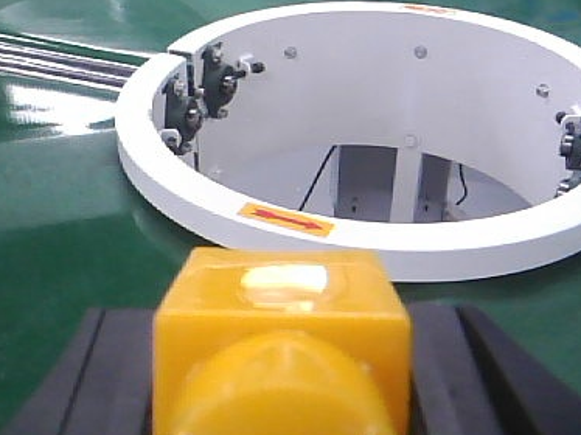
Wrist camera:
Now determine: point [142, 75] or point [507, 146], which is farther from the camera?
point [507, 146]
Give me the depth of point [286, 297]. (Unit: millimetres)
102
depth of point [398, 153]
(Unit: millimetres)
1231
